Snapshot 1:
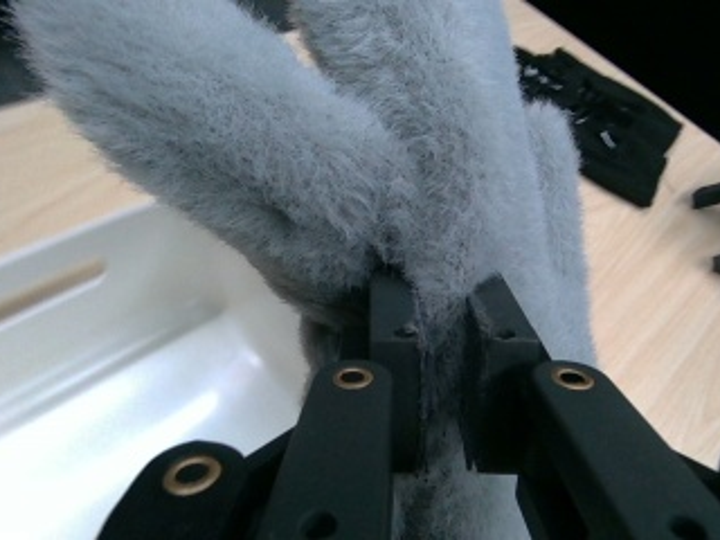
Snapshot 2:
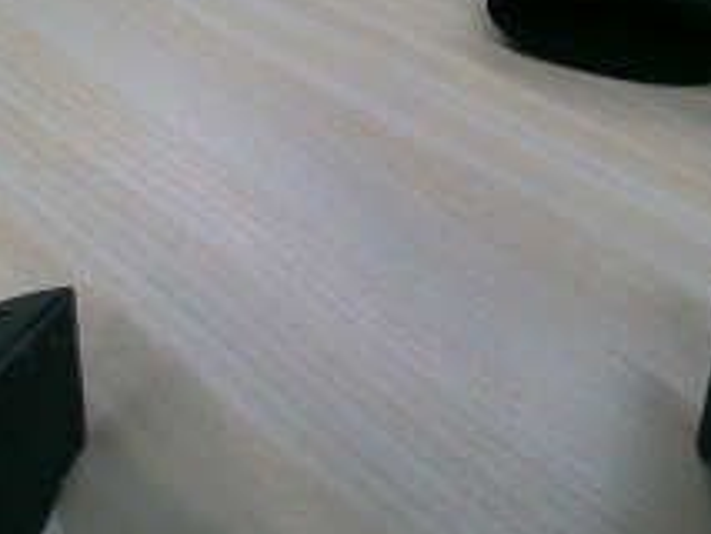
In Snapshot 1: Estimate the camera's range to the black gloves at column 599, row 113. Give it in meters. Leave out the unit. 0.528
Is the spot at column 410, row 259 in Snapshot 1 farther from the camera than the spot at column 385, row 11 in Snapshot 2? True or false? false
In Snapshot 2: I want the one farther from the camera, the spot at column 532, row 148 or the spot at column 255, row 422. spot at column 532, row 148
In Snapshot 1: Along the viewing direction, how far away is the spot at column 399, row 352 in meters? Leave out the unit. 0.078
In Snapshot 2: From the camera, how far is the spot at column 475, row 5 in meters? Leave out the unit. 0.142
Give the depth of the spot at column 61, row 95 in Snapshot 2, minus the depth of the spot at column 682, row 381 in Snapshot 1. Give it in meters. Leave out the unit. -0.244
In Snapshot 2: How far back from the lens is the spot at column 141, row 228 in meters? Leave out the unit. 0.116
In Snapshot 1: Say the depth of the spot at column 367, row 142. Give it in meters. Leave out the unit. 0.088
